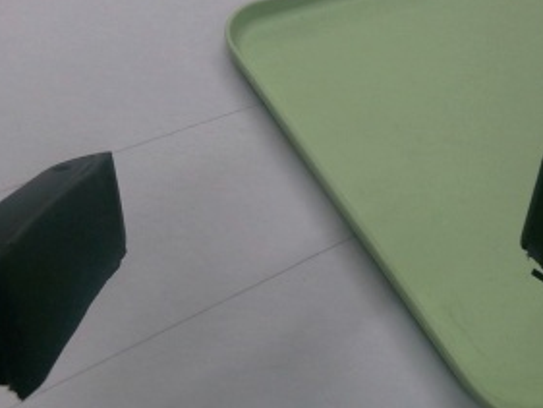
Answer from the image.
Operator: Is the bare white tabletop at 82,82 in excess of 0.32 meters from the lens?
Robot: no
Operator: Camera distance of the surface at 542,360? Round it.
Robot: around 0.18 meters
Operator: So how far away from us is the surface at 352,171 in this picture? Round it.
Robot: around 0.23 meters
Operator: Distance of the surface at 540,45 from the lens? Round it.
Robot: around 0.27 meters
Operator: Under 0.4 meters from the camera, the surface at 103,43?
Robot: yes
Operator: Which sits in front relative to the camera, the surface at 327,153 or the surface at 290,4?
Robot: the surface at 327,153
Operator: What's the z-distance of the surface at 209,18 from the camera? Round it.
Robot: around 0.28 meters
